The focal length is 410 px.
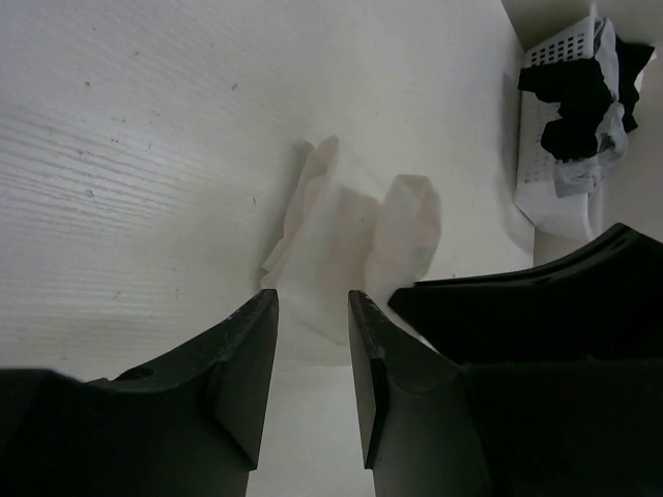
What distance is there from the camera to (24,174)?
15.1 cm

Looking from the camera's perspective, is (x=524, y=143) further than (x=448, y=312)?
Yes

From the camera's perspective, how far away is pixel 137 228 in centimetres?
18.4

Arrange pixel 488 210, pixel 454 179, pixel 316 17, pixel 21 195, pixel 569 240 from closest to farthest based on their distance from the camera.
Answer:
pixel 21 195 < pixel 316 17 < pixel 454 179 < pixel 488 210 < pixel 569 240

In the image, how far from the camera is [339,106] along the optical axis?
0.297 metres

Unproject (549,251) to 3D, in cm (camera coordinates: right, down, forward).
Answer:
(44.3, -0.6, 78.7)

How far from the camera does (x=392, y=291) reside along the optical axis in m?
0.241

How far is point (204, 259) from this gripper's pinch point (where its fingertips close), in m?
0.086

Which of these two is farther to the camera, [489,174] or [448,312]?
[489,174]

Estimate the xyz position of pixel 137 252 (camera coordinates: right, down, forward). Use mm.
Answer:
(-86, -1, 185)

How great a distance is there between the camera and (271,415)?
9.89 inches

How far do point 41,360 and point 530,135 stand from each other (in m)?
0.695

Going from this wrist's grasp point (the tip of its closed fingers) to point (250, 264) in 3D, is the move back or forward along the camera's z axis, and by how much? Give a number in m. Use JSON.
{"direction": "forward", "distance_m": 0.086}

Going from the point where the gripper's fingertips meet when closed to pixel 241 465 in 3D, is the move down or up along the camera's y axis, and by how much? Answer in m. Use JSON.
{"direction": "down", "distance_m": 0.033}

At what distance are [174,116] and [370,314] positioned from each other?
0.483 ft

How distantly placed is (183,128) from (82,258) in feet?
0.261

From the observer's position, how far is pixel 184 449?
0.197 feet

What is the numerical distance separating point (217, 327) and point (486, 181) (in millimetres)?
523

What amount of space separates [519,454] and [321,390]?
27.2cm

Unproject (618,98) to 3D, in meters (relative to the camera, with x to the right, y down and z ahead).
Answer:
(0.505, -0.266, 0.684)

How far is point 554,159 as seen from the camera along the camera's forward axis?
58.5 cm

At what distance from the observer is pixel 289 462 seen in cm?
26.4

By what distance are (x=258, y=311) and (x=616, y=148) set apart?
0.623 m

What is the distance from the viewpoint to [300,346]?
266 mm

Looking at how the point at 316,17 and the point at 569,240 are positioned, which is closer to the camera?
the point at 316,17

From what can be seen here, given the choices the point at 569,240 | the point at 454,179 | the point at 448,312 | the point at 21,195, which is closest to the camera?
the point at 21,195

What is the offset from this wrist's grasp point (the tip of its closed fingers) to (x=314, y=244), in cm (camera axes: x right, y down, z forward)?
(-0.1, -2.3, 10.8)
